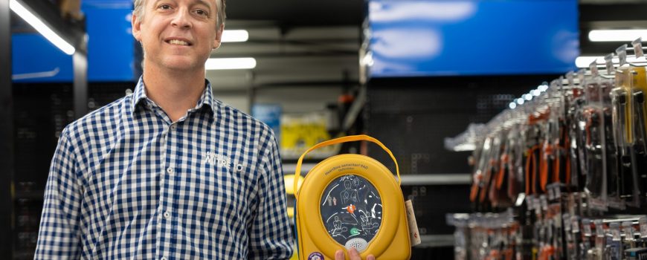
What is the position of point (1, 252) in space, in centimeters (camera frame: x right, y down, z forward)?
(-105, 40, 261)

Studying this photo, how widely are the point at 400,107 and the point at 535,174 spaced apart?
293 cm

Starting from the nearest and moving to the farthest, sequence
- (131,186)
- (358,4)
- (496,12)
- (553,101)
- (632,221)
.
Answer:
(131,186) < (632,221) < (553,101) < (496,12) < (358,4)

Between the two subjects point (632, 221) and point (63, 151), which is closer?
point (63, 151)

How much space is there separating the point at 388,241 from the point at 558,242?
1824mm

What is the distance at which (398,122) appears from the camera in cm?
662

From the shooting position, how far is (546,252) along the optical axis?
367cm

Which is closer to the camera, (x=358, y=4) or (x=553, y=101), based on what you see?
(x=553, y=101)

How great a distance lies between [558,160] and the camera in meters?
3.44

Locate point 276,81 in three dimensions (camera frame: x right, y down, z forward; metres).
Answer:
(-0.81, -0.84, 13.77)

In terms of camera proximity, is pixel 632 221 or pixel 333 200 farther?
pixel 632 221

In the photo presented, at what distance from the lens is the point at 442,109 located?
666 cm

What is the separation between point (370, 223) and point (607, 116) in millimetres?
1396

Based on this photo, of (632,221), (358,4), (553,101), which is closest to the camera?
(632,221)

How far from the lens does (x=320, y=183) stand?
2.05 m

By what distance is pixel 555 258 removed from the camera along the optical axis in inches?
141

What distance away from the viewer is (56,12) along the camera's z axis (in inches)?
148

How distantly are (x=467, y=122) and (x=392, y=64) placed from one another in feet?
2.64

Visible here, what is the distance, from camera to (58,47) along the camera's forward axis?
4.05 m

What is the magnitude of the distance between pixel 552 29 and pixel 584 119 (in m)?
3.48

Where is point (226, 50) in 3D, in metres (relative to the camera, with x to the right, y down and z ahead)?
(-1.44, -1.18, 11.86)

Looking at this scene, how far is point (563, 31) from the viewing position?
6496 mm

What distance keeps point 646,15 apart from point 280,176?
8.35 meters
